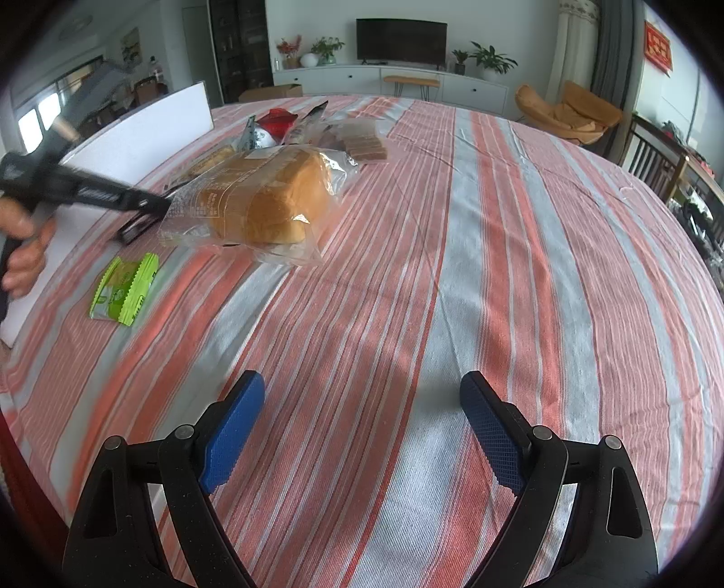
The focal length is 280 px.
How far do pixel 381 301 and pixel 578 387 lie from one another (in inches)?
4.62

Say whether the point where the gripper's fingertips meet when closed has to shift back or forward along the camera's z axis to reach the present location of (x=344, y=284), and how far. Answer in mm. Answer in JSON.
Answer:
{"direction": "forward", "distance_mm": 20}

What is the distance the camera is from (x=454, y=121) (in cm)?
35.6

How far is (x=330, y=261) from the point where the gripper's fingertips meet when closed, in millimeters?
69

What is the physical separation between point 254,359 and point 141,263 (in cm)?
11.6

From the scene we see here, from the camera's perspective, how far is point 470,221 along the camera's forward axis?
185mm

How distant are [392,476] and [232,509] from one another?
0.218 feet

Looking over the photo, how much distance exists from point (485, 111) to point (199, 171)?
8.689 ft

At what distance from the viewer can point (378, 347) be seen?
0.127 m

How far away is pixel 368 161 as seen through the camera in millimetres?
233

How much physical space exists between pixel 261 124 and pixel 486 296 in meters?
0.261

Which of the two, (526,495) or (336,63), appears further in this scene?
(336,63)

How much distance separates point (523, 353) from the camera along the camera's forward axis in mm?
121

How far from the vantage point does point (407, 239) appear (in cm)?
17.4

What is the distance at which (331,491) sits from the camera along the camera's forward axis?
88 millimetres

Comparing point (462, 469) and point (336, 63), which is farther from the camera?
point (336, 63)

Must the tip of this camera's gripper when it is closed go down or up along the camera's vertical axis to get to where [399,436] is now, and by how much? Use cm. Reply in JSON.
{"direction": "down", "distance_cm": 1.8}

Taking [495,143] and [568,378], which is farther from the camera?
[495,143]

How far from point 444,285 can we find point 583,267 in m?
0.123

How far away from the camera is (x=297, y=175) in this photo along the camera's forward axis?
0.469 feet

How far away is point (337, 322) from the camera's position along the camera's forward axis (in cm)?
13.5

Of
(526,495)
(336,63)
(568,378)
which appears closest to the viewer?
(526,495)

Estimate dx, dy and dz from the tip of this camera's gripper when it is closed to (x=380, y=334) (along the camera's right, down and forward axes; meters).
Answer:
(0.009, -0.020, 0.002)

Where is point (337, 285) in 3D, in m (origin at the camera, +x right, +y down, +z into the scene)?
(-0.011, -0.008, 0.149)

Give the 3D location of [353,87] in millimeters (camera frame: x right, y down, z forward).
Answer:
(-51, -2065, 2135)

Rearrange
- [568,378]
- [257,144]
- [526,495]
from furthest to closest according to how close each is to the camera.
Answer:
[257,144]
[568,378]
[526,495]

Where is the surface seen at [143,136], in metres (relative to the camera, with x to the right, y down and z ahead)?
(-0.315, -0.240, 0.264)
